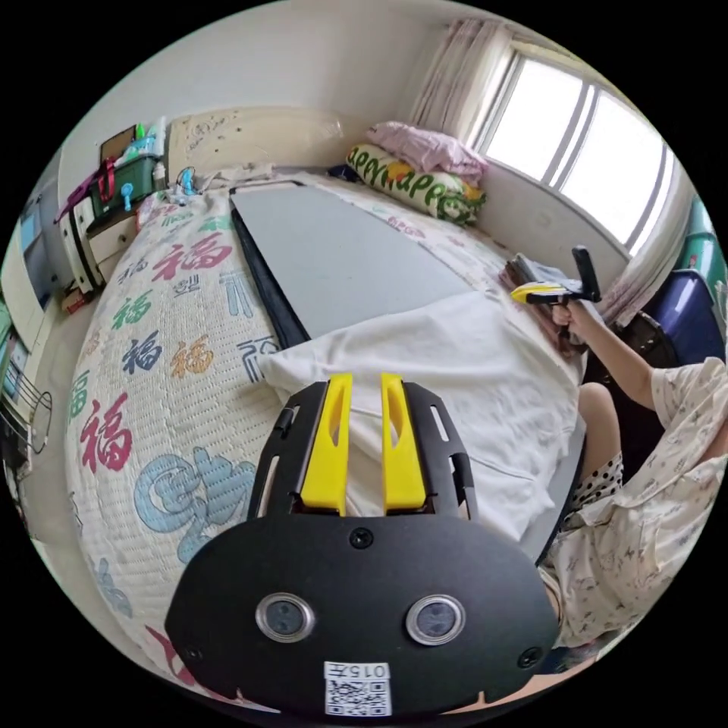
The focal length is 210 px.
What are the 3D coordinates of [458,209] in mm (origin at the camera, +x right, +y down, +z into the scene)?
(980, -1747, 1780)

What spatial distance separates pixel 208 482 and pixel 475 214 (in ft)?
10.46

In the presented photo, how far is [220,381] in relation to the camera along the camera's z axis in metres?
0.39

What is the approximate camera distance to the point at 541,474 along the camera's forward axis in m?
0.40

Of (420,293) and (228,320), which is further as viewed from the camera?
(420,293)

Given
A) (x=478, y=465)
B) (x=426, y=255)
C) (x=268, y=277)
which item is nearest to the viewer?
(x=478, y=465)

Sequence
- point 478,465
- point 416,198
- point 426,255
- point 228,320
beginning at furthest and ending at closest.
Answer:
point 416,198
point 426,255
point 228,320
point 478,465

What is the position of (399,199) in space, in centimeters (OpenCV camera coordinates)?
(34.0, -183.7, 181.5)

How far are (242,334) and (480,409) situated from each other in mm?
584

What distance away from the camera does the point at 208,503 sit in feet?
0.89

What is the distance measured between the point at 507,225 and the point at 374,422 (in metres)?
2.83

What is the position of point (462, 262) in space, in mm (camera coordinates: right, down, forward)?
(552, -638, 1079)

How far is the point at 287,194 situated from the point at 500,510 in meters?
1.98

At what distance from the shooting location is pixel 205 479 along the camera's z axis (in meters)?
0.29

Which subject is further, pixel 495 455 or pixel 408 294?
pixel 408 294

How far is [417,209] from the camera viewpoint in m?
1.77

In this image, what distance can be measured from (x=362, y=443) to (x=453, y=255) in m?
1.23

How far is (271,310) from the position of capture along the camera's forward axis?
20.42 inches

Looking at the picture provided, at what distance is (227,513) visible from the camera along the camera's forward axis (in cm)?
27.1

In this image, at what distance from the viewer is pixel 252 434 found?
35.9 cm

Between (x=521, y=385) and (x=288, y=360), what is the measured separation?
0.61m

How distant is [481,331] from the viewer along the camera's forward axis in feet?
1.89

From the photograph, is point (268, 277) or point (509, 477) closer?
point (509, 477)
